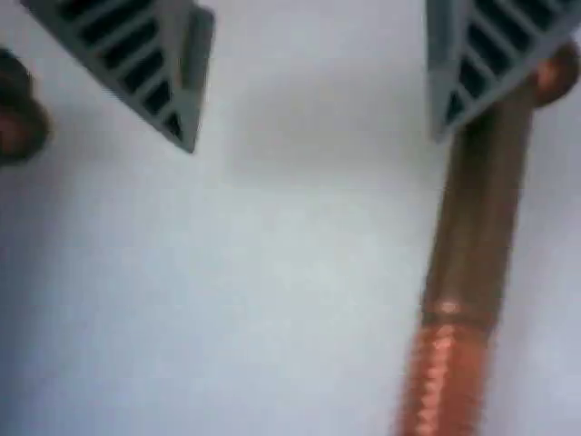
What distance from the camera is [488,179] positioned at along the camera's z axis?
12.7 cm

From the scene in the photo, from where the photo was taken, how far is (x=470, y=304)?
4.90 inches

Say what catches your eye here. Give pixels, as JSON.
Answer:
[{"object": "bolt", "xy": [473, 262]}]
